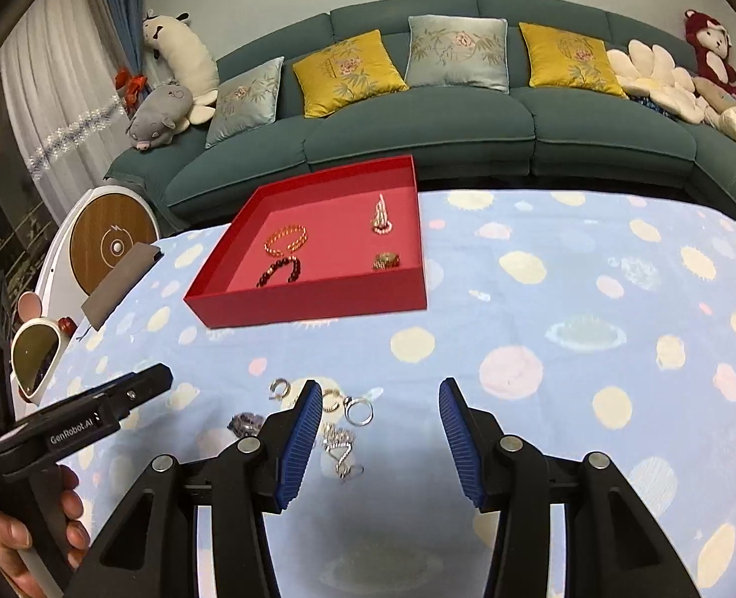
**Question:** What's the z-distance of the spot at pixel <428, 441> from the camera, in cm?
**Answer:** 18.1cm

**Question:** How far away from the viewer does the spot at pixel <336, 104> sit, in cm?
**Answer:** 101.2cm

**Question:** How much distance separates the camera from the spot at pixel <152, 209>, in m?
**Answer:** 1.078m

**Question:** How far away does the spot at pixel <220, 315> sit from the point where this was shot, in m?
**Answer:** 0.285m

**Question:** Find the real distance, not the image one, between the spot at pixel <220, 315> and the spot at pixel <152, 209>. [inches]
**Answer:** 47.6in

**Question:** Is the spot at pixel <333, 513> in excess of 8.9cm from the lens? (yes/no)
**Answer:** yes

